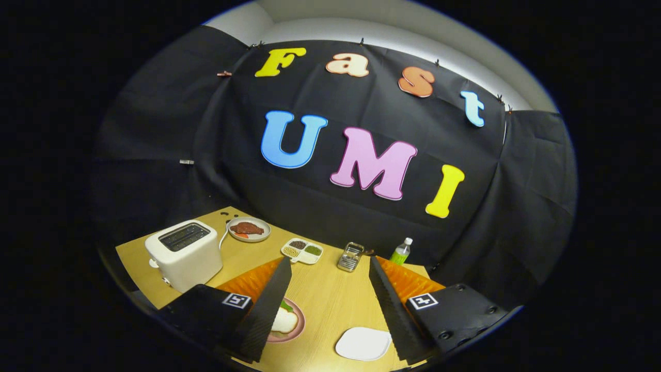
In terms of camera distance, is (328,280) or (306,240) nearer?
(328,280)

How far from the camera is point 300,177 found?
79.0 centimetres

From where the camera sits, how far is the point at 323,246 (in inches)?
29.46

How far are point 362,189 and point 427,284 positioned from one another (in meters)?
0.69

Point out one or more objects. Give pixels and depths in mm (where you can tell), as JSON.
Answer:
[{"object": "metal holder", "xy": [350, 256], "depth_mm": 610}, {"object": "green bottle", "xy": [401, 251], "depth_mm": 575}, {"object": "white tray", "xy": [363, 343]}, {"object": "white toaster", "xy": [183, 253]}, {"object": "pink plate", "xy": [299, 328]}, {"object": "wooden table", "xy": [330, 299], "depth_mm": 425}]

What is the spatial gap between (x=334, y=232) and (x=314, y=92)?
82.0cm

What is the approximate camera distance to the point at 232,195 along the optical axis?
2.837ft

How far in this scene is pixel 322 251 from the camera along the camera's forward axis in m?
0.68

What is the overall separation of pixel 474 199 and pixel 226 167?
1432 millimetres

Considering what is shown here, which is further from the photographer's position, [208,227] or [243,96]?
[243,96]

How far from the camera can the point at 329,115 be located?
2.390 feet

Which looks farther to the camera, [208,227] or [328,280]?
[328,280]

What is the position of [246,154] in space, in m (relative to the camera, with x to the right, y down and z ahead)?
(-0.476, -0.237, 0.803)

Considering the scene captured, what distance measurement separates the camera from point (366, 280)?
0.56m

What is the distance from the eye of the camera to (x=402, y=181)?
2.429ft

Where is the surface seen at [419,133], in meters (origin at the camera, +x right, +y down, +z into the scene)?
(0.407, -0.330, 0.698)

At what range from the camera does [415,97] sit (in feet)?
2.19

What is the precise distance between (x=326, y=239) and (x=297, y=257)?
257 mm
